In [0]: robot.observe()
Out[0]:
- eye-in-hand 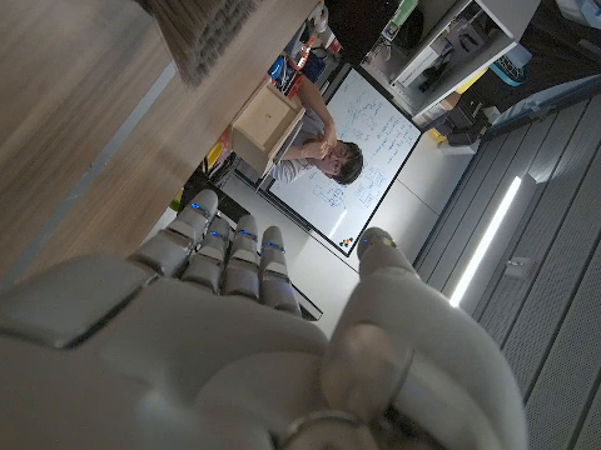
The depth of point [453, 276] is 2.00 m.
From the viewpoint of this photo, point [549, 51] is 1.83 m away.
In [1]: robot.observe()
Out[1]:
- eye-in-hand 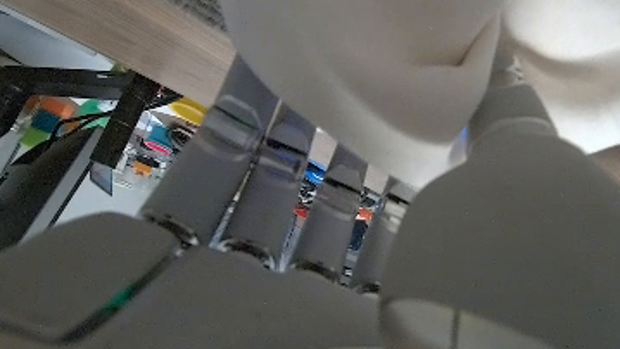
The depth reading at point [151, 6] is 0.43 m.
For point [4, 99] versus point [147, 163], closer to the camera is point [4, 99].
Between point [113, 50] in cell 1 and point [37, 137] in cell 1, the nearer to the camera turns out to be point [113, 50] in cell 1.
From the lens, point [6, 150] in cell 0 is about 0.17 m away.
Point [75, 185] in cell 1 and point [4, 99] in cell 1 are 0.16 m apart.
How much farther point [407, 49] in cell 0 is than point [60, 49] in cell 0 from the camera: 2.01 m.
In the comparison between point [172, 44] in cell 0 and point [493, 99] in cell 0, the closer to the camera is point [172, 44] in cell 0.
